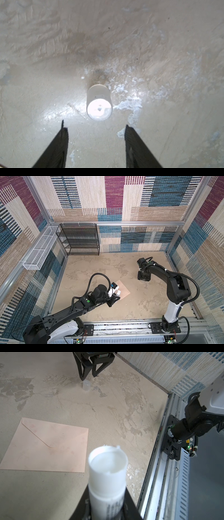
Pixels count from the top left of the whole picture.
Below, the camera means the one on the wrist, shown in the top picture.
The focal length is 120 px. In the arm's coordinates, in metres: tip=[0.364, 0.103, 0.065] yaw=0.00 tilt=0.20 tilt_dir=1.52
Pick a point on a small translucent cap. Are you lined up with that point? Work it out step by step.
Small translucent cap: pixel (98, 103)
Where the gripper would land: (95, 117)
Gap right in the image ≈ 0.003 m
Gap up in the image ≈ 0.014 m
Image right, in the arm's axes = (cos(yaw), sin(yaw)) = (cos(0.00), sin(0.00)) = (1.000, 0.000)
Image up, in the arm's axes = (-sin(yaw), cos(yaw)) = (0.000, 1.000)
Move = gap right * image right + gap up * image up = 0.003 * (1.000, 0.000) + 0.014 * (0.000, 1.000) = (0.003, 0.014) m
New position = tip + move = (0.364, 0.103) + (0.003, 0.014) = (0.367, 0.117) m
Distance to move = sqrt(0.003^2 + 0.014^2) = 0.014 m
Lined up (within 0.02 m)? 0.014 < 0.02, so yes
